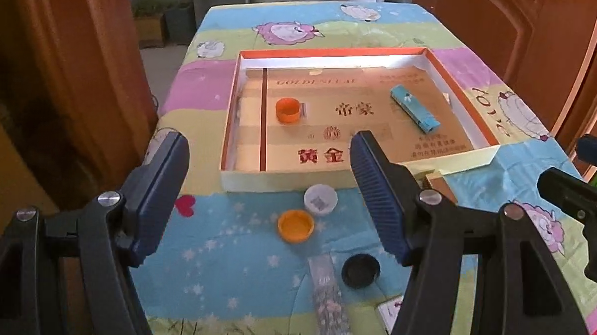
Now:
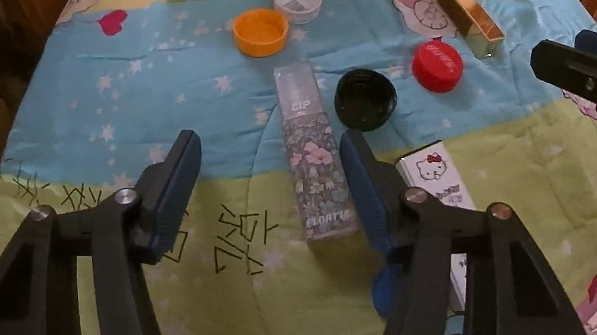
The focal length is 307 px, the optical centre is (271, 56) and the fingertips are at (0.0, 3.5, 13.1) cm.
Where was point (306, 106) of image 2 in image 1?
[327, 280]
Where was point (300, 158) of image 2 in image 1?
[323, 308]
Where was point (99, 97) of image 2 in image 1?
[187, 264]
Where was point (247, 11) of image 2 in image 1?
[287, 211]
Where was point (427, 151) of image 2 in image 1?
[395, 300]
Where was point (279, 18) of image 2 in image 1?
[308, 218]
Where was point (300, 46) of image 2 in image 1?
[322, 234]
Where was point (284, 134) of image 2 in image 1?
[313, 295]
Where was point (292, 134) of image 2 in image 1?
[319, 296]
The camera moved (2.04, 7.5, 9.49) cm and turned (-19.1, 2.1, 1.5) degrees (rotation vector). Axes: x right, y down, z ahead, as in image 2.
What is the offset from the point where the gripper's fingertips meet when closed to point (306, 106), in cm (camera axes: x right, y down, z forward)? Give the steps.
Match in image 1: (327, 280)
Lens distortion: too large to triangulate
Depth ≈ 12.8 cm
Right of the camera = (x - centre x) * depth / focal length = (306 - 271) * 12.8 / 307 = 1.5 cm
Down from the camera = (y - centre y) * depth / focal length = (106 - 56) * 12.8 / 307 = 2.1 cm
From the fingertips = (right, down, depth) - fingertips = (1.5, 2.1, 12.8) - (0.0, 3.5, 13.1) = (1.5, -1.4, -0.3) cm
Between the fingers? maybe
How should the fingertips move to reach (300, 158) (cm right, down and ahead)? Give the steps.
Match in image 1: (323, 308)
Lens distortion: too large to triangulate
Depth ≈ 11.2 cm
Right of the camera ≈ 1.1 cm
Down from the camera ≈ 3.9 cm
From the fingertips = (right, down, depth) - fingertips = (1.1, 3.9, 11.2) - (0.0, 3.5, 13.1) = (1.1, 0.4, -1.9) cm
Between the fingers? yes
